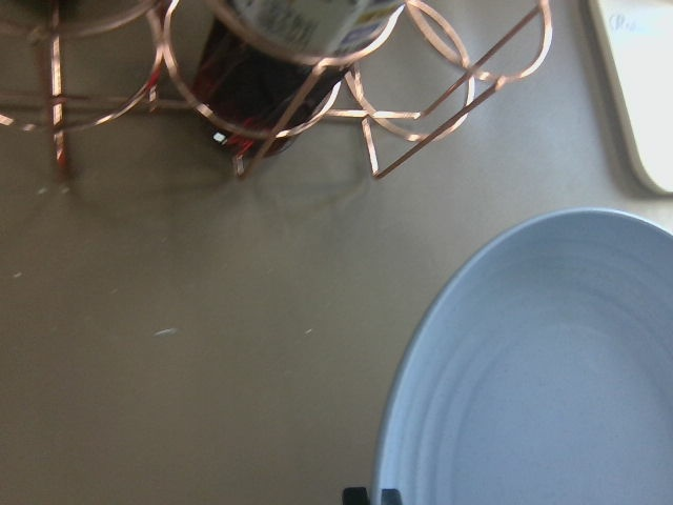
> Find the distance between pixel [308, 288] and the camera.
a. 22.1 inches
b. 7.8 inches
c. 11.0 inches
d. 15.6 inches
c
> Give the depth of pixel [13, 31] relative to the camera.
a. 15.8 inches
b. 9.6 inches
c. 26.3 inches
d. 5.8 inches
b
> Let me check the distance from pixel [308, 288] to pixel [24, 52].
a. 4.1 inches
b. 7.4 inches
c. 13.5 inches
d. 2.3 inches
b
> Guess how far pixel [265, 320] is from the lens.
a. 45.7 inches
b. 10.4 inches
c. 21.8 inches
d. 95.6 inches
b
